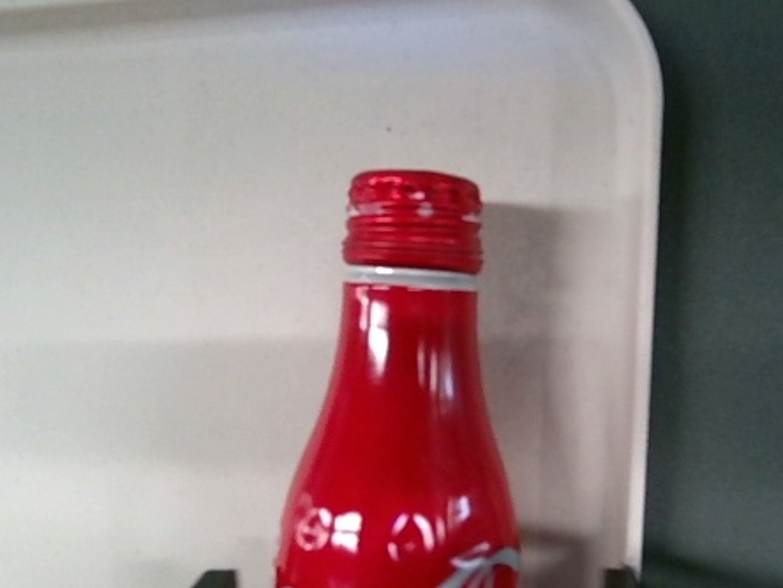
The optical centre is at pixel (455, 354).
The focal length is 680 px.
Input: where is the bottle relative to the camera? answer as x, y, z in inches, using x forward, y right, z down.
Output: 4.9, -0.4, 1.3
